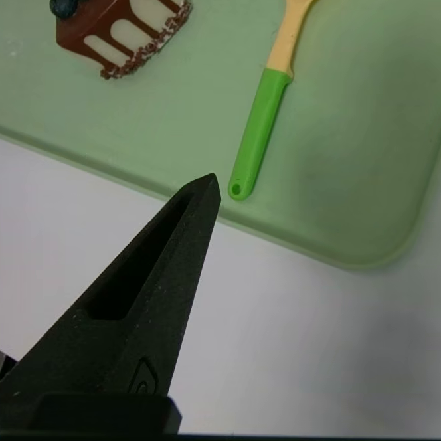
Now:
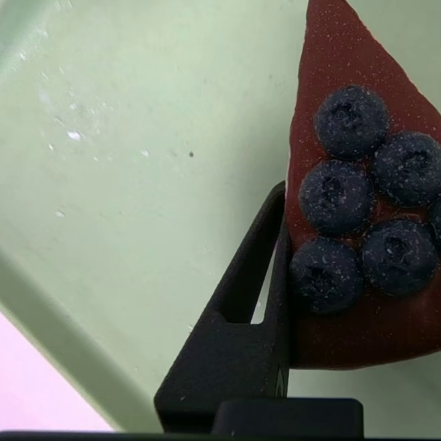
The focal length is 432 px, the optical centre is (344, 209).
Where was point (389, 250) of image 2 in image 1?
out of view
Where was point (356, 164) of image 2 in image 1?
out of view
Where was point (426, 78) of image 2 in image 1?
out of view
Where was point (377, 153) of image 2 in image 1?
out of view
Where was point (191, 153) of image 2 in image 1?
hidden
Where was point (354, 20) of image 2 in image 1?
out of view
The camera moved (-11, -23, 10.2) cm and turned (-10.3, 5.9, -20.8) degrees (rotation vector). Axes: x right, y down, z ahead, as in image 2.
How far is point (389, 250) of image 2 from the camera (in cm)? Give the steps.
Match in image 1: out of view, so can't triangulate
Depth by eye ≈ 8.8 cm
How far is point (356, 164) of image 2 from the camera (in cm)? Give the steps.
Match in image 1: out of view, so can't triangulate
Depth by eye ≈ 9.7 cm
